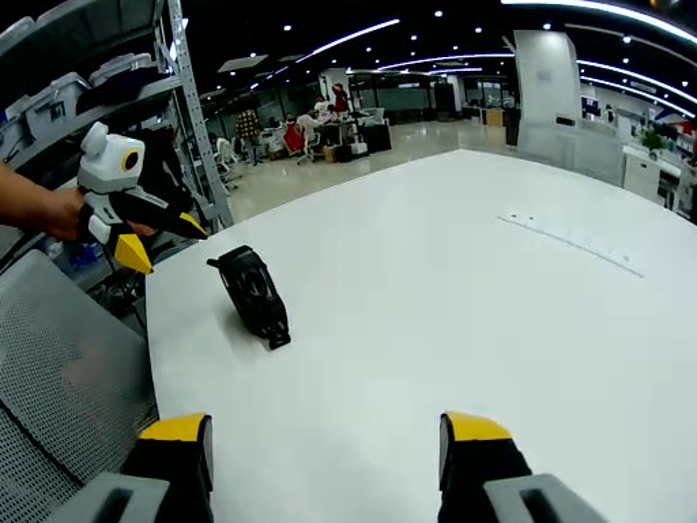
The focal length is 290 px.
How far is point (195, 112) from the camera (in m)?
0.83
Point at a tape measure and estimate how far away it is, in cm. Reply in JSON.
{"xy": [253, 293], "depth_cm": 28.6}
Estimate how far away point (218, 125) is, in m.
5.21
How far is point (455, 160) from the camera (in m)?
0.85
